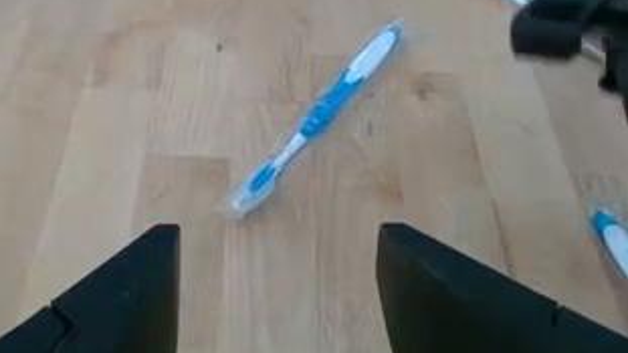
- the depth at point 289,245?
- Maybe 13.0in.
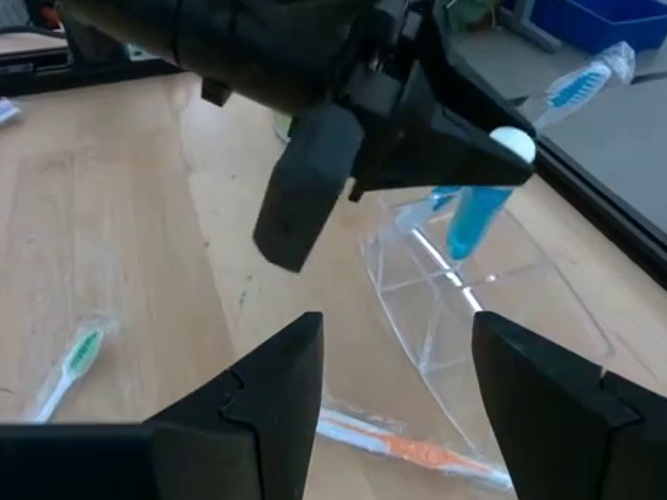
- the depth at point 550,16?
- Maybe 107.4in.
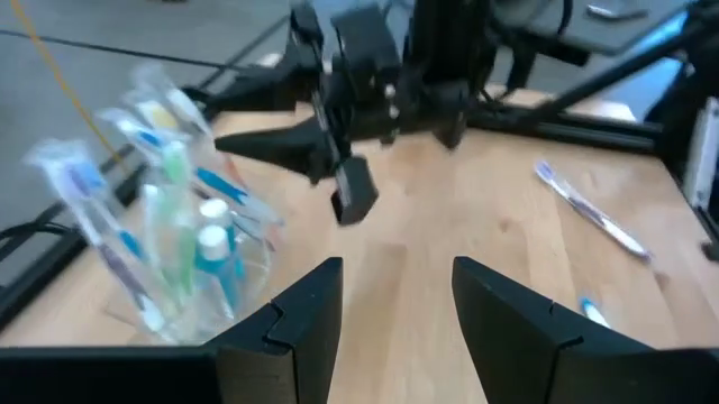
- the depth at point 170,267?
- Maybe 11.0in.
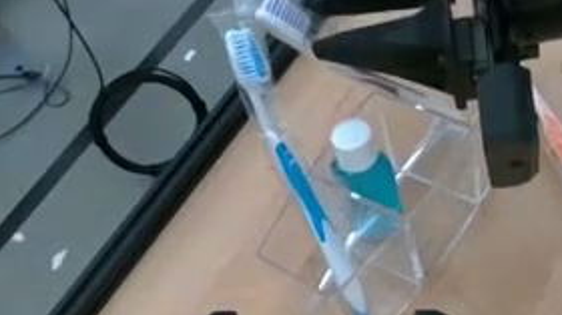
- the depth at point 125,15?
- Maybe 86.2in.
